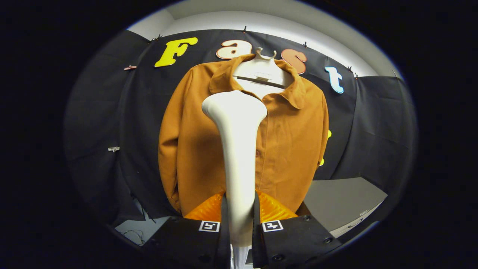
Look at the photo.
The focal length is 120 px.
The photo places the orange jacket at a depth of 27 centimeters.
